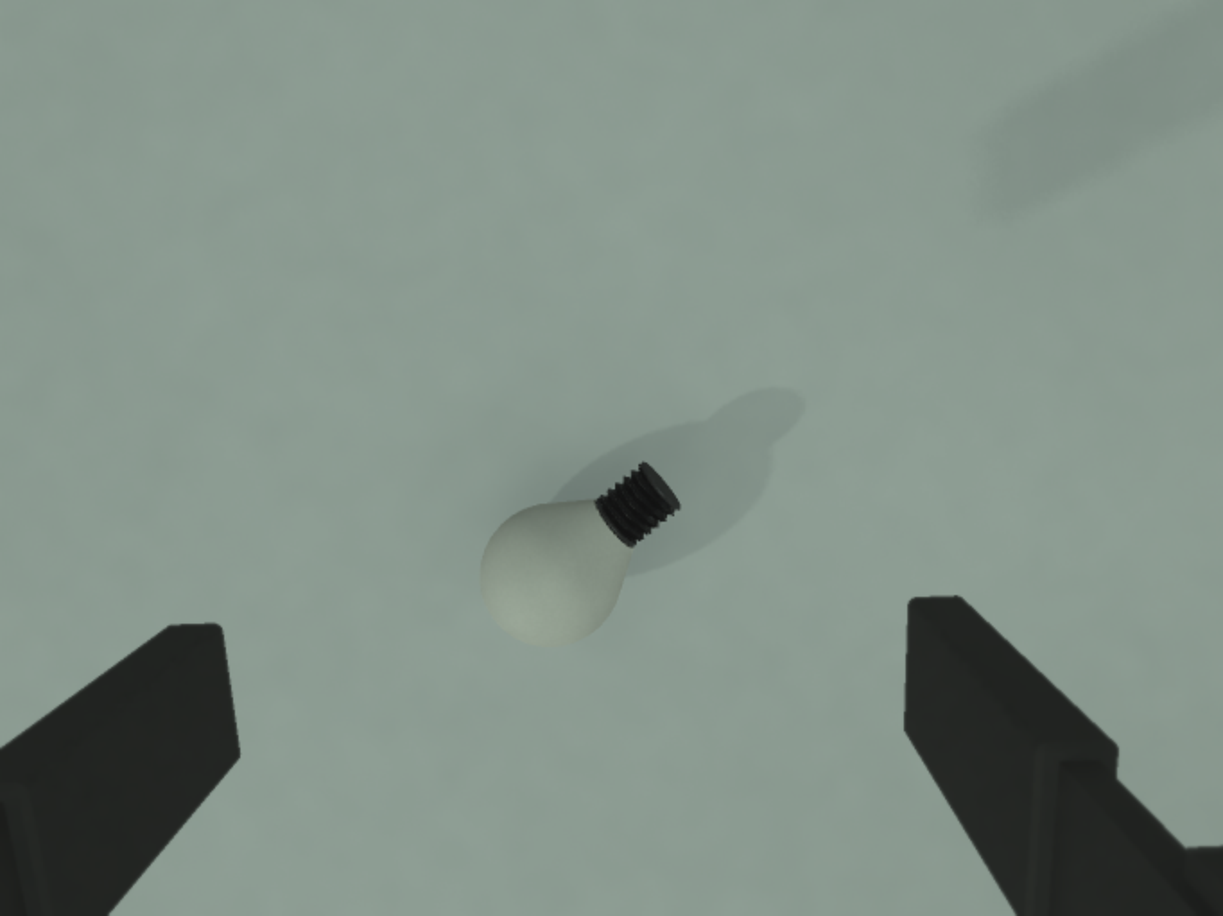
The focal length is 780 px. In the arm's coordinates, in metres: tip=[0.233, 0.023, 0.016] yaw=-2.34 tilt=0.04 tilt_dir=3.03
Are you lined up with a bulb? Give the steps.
Bulb: at (569, 560)
Going straight down, the gripper lands at: (588, 508)
Error right in the image ≈ -0.004 m
Error up in the image ≈ -0.008 m
Image right, in the arm's axes = (cos(yaw), sin(yaw)) = (cos(-2.34), sin(-2.34)) = (-0.696, -0.718)
Image up, in the arm's axes = (-sin(yaw), cos(yaw)) = (0.718, -0.696)
Move = error right * image right + error up * image up = -0.004 * (-0.696, -0.718) + (-0.008) * (0.718, -0.696) = (-0.003, 0.008) m
New position = tip + move = (0.233, 0.023) + (-0.003, 0.008) = (0.230, 0.031) m
Length of the move = sqrt((-0.003)^2 + 0.008^2) = 0.009 m
Lined up (within 0.02 m)? 0.009 < 0.02, so yes
